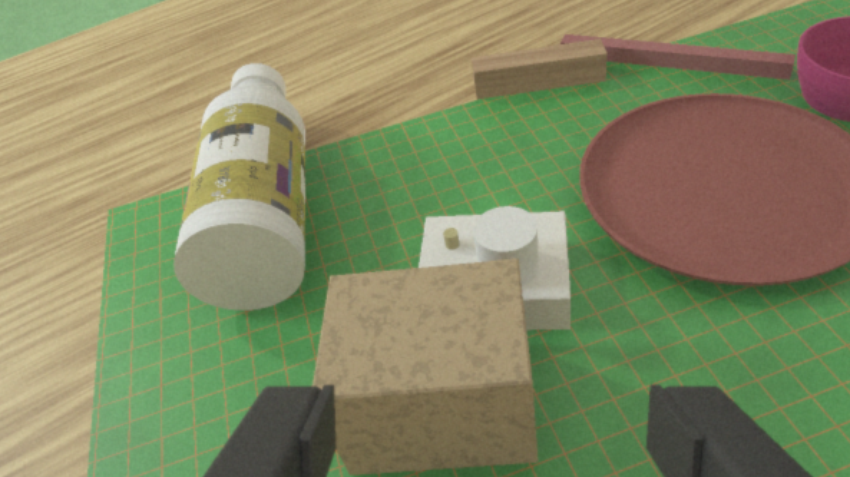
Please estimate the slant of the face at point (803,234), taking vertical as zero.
90°
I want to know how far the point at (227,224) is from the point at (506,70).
192 millimetres
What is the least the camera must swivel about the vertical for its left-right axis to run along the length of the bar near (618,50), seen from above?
25°
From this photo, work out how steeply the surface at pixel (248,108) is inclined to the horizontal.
15°
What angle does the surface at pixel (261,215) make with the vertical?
53°
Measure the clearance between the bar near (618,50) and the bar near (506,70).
6 millimetres
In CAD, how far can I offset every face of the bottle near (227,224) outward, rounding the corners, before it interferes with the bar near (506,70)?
101 millimetres
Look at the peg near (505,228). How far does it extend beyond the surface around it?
22 millimetres
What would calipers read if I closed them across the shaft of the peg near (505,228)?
24 millimetres
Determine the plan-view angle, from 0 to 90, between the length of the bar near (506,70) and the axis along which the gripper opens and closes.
3°
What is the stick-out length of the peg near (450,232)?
7 millimetres
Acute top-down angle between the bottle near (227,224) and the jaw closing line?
81°
